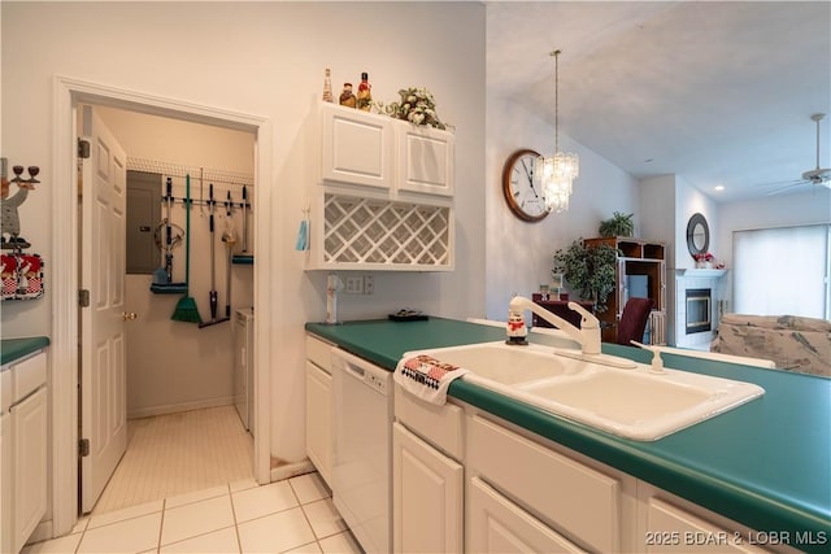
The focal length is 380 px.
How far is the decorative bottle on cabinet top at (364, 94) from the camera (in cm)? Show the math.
Edge pixels: (364, 72), (364, 110)
Real size ≈ 21.2 cm
Size in the image = 110 - 72 = 38 px
Depth = focal length · real size / size in the image = 380 · 21.2 / 38 = 212.0 cm
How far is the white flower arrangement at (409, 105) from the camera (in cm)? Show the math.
Edge pixels: (379, 104), (448, 127)
Real size ≈ 41.4 cm
Size in the image = √((448 - 379)² + (127 - 104)²) = 73 px
Depth = focal length · real size / size in the image = 380 · 41.4 / 73 = 215.5 cm
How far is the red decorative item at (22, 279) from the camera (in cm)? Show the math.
Edge pixels: (22, 253), (22, 299)
Real size ≈ 19.8 cm
Size in the image = 299 - 253 = 46 px
Depth = focal length · real size / size in the image = 380 · 19.8 / 46 = 163.6 cm
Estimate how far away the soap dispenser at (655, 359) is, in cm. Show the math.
Edge pixels: (635, 340), (660, 373)
Real size ≈ 11.6 cm
Size in the image = √((660 - 635)² + (373 - 340)²) = 41 px
Depth = focal length · real size / size in the image = 380 · 11.6 / 41 = 107.5 cm
